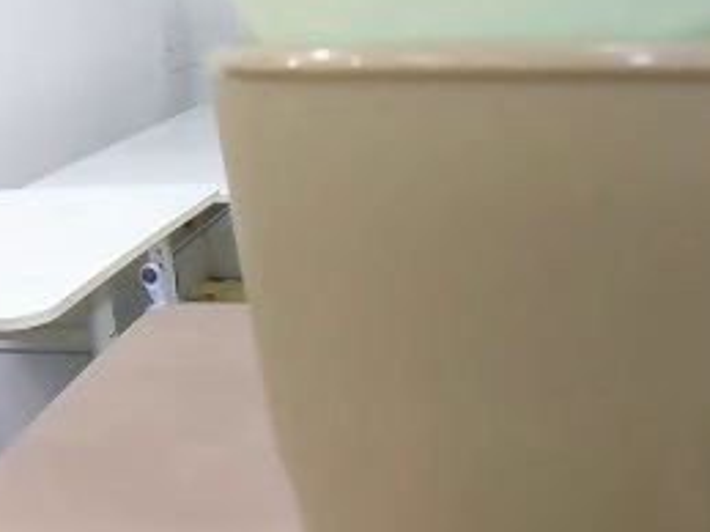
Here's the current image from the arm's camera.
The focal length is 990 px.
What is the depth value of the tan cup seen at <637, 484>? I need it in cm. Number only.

7.0

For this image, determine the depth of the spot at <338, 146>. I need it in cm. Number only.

7.1

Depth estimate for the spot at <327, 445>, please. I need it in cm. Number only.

8.4

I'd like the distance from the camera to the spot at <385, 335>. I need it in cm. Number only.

7.5

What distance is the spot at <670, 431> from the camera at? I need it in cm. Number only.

6.8

